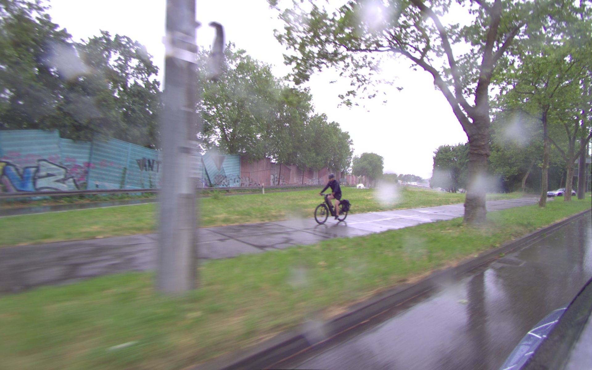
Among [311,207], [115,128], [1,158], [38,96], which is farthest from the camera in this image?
[115,128]

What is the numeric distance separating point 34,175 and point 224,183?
20.4m

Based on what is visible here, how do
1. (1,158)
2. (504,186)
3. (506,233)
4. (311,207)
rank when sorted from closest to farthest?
(506,233) → (311,207) → (1,158) → (504,186)

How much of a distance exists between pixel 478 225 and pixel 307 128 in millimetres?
50784

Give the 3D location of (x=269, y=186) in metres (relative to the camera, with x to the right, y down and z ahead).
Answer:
(-3.55, 0.66, 46.81)

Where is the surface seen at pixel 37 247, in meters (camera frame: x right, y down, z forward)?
(-5.48, 1.37, 6.59)

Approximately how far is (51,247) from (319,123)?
200 feet

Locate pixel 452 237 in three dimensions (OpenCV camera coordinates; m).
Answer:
(4.11, 1.37, 7.82)

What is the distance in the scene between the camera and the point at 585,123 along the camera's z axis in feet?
77.2

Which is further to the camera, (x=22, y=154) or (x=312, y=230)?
(x=22, y=154)

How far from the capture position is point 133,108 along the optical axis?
27.0m

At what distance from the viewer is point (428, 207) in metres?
18.5

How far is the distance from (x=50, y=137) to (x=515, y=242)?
24997 mm

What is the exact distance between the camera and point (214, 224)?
10.1 m

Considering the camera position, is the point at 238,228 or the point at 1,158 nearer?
the point at 238,228

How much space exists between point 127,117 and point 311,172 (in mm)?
44950

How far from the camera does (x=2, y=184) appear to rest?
1770 cm

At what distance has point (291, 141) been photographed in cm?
5059

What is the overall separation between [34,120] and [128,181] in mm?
7335

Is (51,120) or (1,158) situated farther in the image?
(51,120)

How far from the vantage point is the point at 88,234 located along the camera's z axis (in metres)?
7.65

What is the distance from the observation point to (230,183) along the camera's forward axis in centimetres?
3942

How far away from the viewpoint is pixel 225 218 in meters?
11.0
